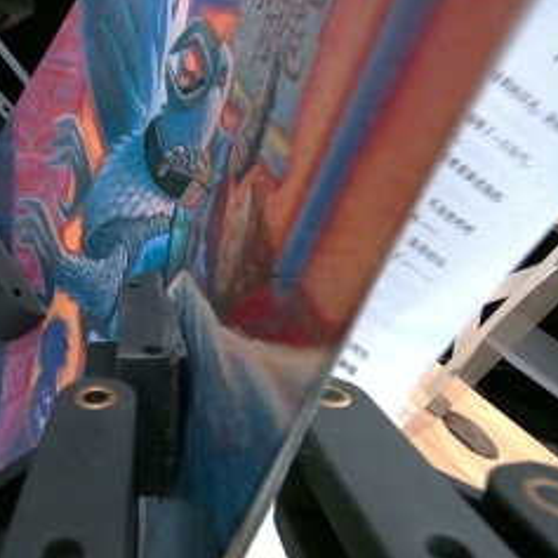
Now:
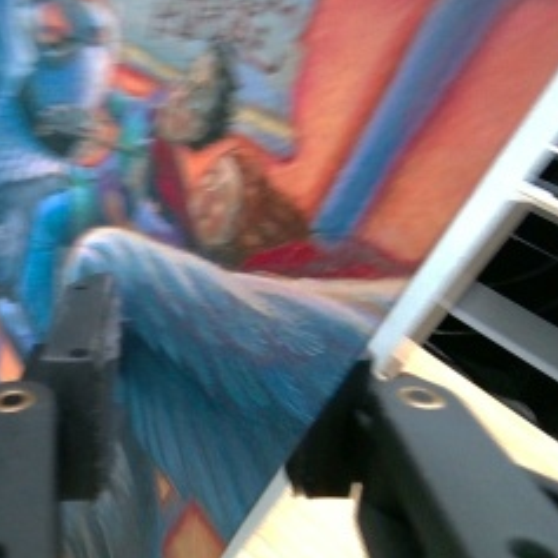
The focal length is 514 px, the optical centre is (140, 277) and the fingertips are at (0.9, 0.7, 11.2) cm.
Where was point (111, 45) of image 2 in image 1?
[226, 84]
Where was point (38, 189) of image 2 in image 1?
[144, 227]
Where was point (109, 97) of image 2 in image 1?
[214, 136]
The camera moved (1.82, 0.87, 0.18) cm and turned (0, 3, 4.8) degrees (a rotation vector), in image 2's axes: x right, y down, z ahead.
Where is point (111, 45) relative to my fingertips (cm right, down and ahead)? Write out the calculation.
Match in image 1: (226, 84)
Lens distortion: small
Corrected for the turn = (226, 84) rotated by (0, -3, -4.8) degrees = (182, 80)
Parallax in x = 182 - 111 = 71 px
Pixels from centre = 182 - 140 = 42 px
Depth = (focal length · move right - pixels from centre · move ahead) / parallax = (514 · 1.82 - 42 · 0.18) / 71 = (935.48 - 7.56) / 71 = 927.92 / 71 = 13.1 cm
Right of the camera = (x - centre x) · depth / focal length = (111 - 140) · 13.1 / 514 = -0.7 cm
Down from the camera = (y - centre y) · depth / focal length = (45 - 277) · 13.1 / 514 = -5.9 cm
From the fingertips = (right, down, depth) - fingertips = (-0.7, -5.9, 13.1) - (0.9, 0.7, 11.2) = (-1.6, -6.6, 1.9) cm
If I closed now, would that point be between the fingertips? no
